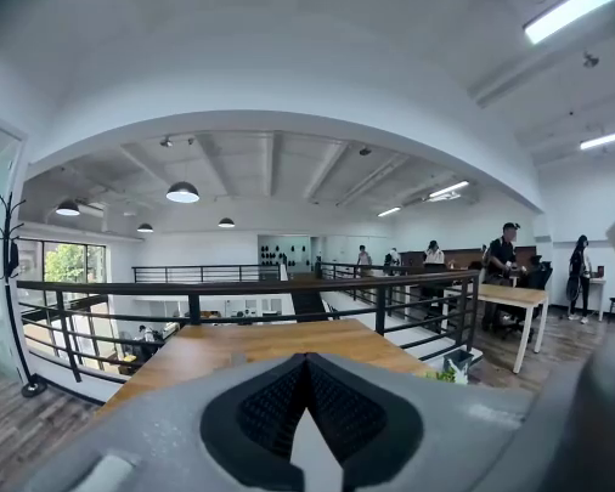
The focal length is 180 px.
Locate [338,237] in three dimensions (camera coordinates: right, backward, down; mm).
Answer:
(1270, -7473, -359)

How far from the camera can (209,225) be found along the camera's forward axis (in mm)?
6480

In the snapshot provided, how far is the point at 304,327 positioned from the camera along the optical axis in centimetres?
96.4

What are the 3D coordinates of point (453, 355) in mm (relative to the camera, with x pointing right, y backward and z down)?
(1398, -1274, 1010)

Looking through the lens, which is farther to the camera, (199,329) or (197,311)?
(197,311)

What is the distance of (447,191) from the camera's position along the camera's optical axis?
425.2cm

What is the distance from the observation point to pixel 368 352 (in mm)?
655

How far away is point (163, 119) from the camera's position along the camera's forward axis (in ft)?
3.44

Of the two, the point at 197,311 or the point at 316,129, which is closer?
the point at 197,311

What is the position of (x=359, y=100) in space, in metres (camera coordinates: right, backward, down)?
(0.437, -1.353, -1.274)

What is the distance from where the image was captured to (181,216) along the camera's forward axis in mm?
6222

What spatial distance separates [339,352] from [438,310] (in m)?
2.49

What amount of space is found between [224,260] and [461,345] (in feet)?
23.50

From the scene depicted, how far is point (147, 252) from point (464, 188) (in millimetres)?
11030

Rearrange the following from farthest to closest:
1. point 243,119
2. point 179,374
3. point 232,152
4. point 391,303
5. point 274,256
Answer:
point 274,256, point 232,152, point 391,303, point 243,119, point 179,374

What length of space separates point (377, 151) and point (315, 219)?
12.305 ft

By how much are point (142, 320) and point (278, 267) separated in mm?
6380

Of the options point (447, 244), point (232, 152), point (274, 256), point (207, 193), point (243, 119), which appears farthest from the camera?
point (274, 256)

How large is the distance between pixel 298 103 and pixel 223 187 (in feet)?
17.66

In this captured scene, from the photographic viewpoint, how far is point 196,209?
6.37 meters

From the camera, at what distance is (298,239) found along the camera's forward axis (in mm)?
7530

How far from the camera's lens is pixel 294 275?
291.74 inches
